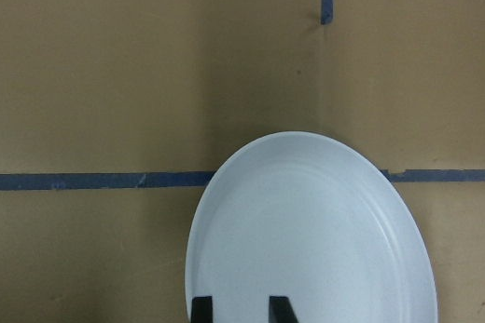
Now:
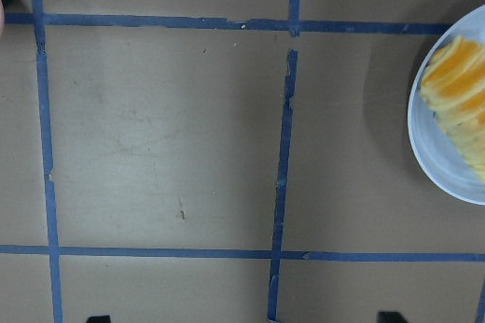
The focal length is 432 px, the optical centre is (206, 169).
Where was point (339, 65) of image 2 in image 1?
[48, 238]
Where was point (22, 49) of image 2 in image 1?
out of view
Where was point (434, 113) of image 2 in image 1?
hidden
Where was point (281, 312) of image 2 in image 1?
out of view
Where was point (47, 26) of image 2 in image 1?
out of view
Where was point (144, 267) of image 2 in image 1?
out of view
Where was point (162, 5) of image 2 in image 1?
out of view
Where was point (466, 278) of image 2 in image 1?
out of view
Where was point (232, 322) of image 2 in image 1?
out of view
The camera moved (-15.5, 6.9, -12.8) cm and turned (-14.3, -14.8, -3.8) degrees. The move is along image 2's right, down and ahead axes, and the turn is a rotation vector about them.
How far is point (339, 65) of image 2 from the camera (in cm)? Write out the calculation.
Match in image 1: (48, 238)
Lens distortion: small
Corrected for the turn = (48, 238) rotated by (14.3, 14.8, 3.8) degrees = (167, 122)
Shift in x = 167 - 339 = -172 px
Pixels from centre = 167 - 206 = -39 px
Depth = (focal length * move right - pixels from centre * move ahead) / shift = (432 * (-15.5) - (-39) * (-12.8)) / (-172) = (-6696 - 499.2) / (-172) = -7195.2 / (-172) = 41.8 cm
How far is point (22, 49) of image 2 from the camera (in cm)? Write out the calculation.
Match in image 1: out of view, so can't triangulate
Estimated depth ~ 41.4 cm
